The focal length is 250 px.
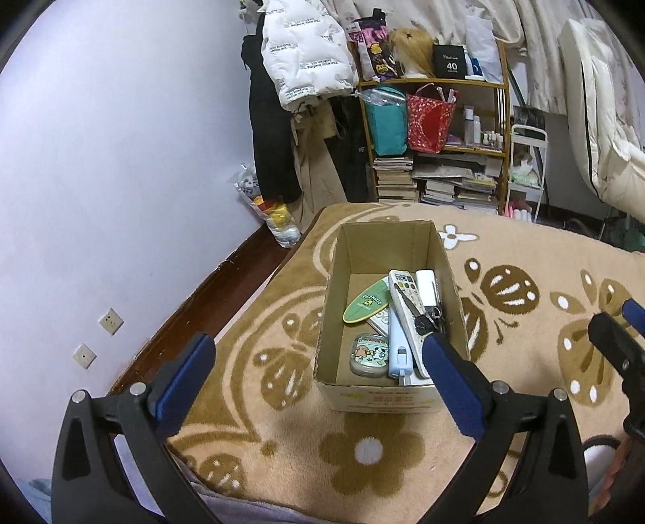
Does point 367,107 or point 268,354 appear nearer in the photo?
point 268,354

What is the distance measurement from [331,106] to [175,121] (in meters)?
0.73

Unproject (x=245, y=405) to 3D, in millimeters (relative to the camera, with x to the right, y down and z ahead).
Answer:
(-105, 202, 300)

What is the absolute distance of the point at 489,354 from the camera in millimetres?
269

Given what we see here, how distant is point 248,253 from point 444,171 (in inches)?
43.83

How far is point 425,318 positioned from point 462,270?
18.6 centimetres

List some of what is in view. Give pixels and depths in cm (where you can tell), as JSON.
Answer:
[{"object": "small cartoon tin", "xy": [369, 355], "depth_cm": 28.7}, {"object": "white wall", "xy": [101, 161]}, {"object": "white remote control", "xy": [405, 306], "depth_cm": 28.1}, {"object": "beige patterned blanket", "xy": [363, 456], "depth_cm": 21.6}, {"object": "shelf", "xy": [474, 151], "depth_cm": 88.2}, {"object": "white block", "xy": [426, 286], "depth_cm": 31.7}]

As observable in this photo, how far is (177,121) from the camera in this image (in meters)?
0.83

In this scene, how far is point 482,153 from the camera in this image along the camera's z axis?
2.989ft

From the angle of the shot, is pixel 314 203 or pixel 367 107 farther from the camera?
pixel 314 203

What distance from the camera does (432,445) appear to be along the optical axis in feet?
0.67

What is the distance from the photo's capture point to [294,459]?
22.4 cm

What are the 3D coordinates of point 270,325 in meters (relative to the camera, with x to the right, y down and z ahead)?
(-0.084, 0.107, 0.414)

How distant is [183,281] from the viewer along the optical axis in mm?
1029

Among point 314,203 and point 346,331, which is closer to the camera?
point 346,331

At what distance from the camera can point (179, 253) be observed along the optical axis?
1.00m

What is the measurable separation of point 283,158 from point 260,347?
2.920ft

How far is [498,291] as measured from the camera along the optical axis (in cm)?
33.8
